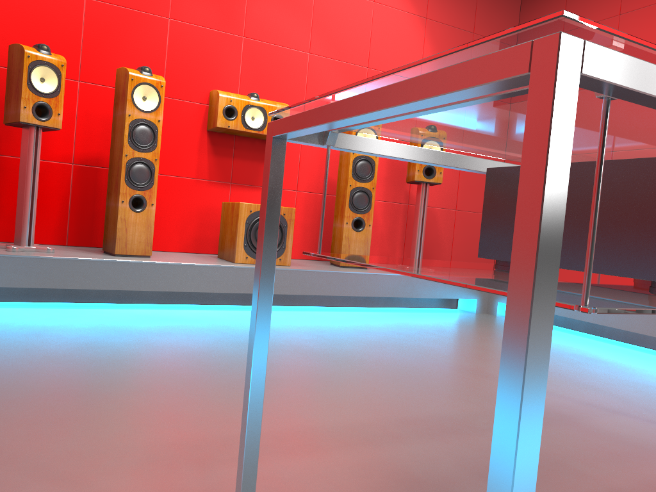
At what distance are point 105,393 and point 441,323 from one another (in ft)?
7.29

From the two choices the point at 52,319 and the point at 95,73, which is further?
the point at 95,73

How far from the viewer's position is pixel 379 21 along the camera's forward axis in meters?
4.37

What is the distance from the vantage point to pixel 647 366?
2.67 meters

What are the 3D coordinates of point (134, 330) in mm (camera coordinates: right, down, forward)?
(-829, 361, 2438)

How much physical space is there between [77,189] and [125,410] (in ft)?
7.77

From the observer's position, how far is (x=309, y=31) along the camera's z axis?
4103 millimetres

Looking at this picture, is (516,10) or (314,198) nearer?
(314,198)

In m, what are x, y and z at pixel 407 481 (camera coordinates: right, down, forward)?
(0.17, 0.50, 1.20)

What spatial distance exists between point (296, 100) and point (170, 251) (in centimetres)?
140

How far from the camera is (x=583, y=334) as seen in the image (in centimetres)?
348

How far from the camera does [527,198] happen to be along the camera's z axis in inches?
16.2

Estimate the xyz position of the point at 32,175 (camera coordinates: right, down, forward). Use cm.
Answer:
(-152, -37, 293)

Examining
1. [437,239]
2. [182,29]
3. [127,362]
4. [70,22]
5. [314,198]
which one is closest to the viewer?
[127,362]

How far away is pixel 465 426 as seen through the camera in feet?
5.20

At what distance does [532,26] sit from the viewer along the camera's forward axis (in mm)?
418

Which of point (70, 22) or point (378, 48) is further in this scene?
point (378, 48)

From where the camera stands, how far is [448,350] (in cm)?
263

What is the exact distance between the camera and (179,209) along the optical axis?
3.77 meters

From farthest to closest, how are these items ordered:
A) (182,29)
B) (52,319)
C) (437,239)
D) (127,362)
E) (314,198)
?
(437,239)
(314,198)
(182,29)
(52,319)
(127,362)

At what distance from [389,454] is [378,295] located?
2.28 metres

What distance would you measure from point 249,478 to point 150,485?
31 cm

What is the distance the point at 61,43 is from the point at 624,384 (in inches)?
136
